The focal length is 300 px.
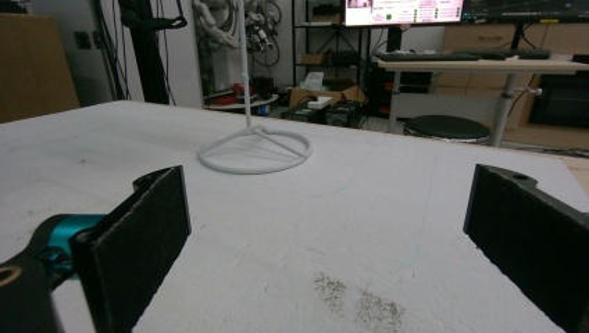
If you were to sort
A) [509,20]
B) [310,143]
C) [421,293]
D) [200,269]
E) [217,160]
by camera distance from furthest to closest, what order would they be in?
[509,20] → [310,143] → [217,160] → [200,269] → [421,293]

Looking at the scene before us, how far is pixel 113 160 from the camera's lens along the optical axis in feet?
1.155

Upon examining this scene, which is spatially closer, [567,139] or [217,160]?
[217,160]

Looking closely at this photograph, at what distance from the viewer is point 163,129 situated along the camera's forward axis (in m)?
0.461

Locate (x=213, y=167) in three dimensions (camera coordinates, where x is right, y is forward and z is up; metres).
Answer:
(-0.086, 0.323, -0.001)

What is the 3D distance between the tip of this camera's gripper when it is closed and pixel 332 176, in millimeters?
191

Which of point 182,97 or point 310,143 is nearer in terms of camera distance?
point 310,143

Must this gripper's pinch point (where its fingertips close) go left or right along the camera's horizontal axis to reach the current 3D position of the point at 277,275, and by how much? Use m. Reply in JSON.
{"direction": "left", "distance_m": 0.019}

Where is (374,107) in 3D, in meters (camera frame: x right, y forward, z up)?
(0.726, 2.732, 0.530)

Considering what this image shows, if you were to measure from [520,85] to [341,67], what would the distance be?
1.484 metres

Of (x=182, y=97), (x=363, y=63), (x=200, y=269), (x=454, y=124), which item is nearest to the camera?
(x=200, y=269)

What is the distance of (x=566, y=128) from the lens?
2.055 m

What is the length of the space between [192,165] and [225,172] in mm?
46

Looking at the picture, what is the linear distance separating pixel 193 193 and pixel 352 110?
68.26 inches

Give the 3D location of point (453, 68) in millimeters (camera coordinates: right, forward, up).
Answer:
(667, 1256, 408)

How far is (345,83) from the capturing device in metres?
2.788

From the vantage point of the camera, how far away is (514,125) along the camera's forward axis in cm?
214.5

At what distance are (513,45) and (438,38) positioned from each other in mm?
916

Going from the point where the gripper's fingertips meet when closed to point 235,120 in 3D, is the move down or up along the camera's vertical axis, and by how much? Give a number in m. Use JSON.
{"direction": "up", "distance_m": 0.083}

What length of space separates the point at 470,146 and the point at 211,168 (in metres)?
0.310

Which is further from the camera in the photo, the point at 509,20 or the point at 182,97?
the point at 182,97

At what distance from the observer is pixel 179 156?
0.361m

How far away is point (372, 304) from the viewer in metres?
0.161

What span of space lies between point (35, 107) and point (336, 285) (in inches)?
69.72

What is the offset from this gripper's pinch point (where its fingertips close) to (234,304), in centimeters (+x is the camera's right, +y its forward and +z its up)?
(-4.1, 5.0, -6.8)

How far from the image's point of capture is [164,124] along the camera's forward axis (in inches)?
19.20

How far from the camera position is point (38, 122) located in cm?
51.1
